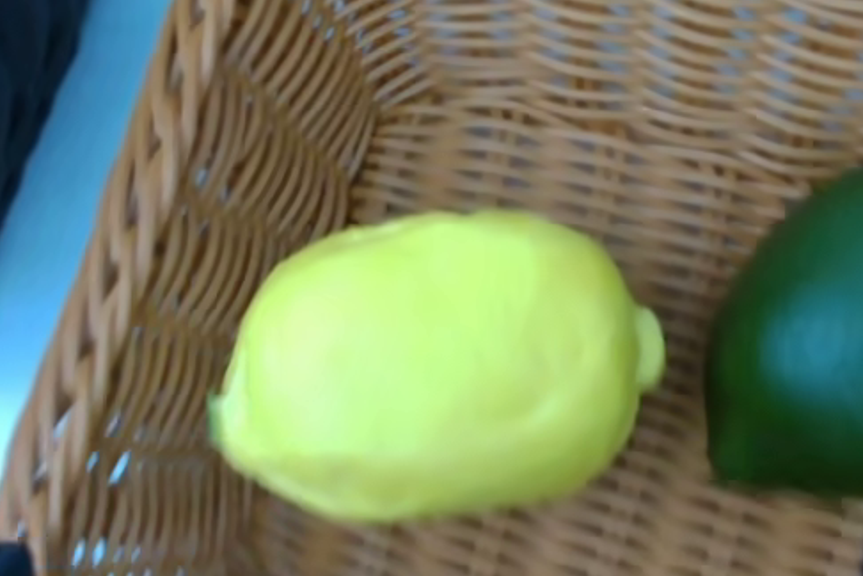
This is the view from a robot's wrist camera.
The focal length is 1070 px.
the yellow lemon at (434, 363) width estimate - 5 cm
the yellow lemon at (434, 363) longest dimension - 8 cm
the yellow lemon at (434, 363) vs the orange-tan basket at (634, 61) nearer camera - The yellow lemon
